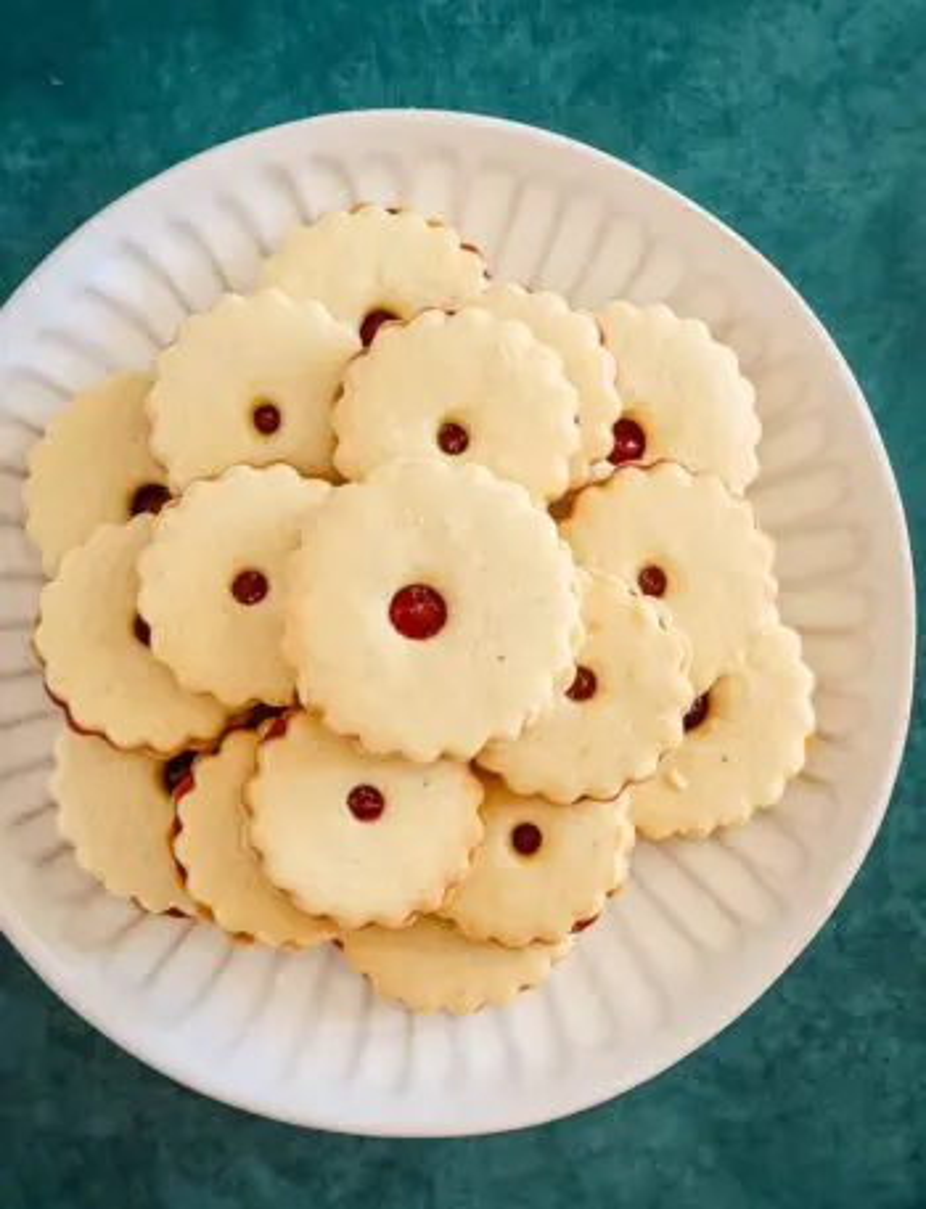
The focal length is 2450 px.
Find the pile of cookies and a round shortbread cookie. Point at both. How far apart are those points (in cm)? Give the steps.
Pile of cookies: at (408, 612), depth ≈ 58.4 cm
Round shortbread cookie: at (432, 609), depth ≈ 58.3 cm
Gap in the image plane ≈ 0.6 cm
Depth gap = 58.4 - 58.3 = 0.1 cm
Distance = sqrt(gap in the image plane^2 + depth gap^2) = sqrt(0.6^2 + 0.1^2) = 0.6 cm
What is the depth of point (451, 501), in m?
0.582
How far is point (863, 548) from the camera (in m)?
0.636
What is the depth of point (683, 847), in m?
0.639
